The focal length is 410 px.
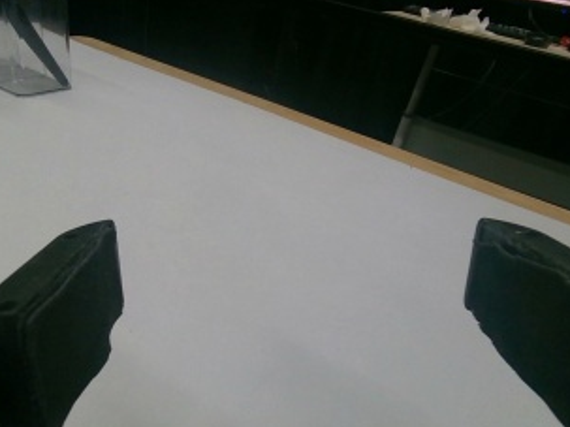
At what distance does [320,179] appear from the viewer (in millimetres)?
347

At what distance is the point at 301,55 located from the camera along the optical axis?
1593mm

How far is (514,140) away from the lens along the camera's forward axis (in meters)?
1.604

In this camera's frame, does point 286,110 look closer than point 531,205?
No

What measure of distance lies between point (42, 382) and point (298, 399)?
0.128m

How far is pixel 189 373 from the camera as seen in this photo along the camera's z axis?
6.55 inches

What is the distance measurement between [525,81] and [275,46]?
2.975ft

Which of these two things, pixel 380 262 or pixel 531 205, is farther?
pixel 531 205

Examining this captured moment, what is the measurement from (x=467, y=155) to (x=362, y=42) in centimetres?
62.1

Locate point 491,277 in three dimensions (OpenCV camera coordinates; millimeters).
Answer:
(43, 13, 89)

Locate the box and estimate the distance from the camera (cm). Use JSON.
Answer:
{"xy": [0, 38], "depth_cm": 33.8}

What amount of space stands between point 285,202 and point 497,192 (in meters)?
0.267

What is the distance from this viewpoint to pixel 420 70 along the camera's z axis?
5.211ft

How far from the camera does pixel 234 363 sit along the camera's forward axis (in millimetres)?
175

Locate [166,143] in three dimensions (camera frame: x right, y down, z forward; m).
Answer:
(-0.101, -0.059, 0.342)

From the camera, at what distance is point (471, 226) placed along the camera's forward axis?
334mm

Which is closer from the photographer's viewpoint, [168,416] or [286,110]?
[168,416]

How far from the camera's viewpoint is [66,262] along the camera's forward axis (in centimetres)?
7.0
